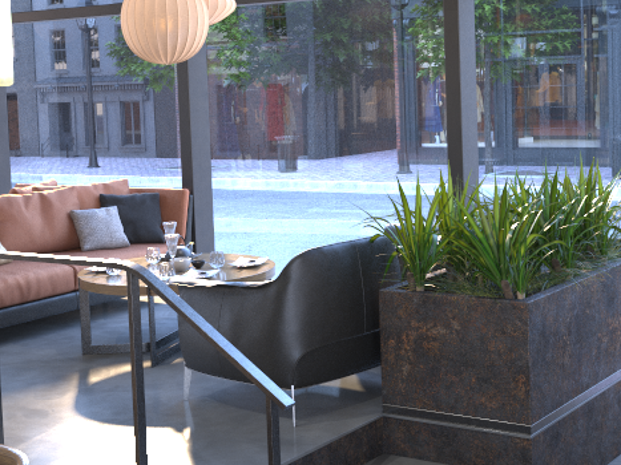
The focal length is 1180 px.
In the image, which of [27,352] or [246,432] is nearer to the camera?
[246,432]

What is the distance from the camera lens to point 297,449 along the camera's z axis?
4.72 metres

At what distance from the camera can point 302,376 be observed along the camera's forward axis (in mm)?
5025

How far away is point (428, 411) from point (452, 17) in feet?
8.68

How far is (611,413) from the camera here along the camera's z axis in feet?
18.0

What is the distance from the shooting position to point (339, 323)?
5109 millimetres

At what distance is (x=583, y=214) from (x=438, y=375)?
126 cm

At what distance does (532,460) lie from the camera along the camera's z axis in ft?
15.7

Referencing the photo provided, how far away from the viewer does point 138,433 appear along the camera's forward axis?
412cm

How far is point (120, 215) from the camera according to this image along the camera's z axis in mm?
7860

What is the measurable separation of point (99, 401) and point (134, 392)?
1495mm

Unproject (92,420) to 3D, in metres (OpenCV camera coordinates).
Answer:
(-0.95, 0.82, 5.24)

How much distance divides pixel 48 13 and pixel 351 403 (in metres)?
4.65

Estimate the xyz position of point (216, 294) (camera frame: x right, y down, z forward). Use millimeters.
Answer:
(-414, 270, 5219)

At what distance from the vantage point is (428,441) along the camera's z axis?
5.05 meters

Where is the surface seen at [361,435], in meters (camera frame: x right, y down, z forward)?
(0.21, 0.85, 5.03)

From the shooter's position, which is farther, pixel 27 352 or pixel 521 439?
pixel 27 352

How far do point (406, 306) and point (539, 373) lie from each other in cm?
62

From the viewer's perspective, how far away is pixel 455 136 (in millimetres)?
6835

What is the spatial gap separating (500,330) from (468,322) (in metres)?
0.14
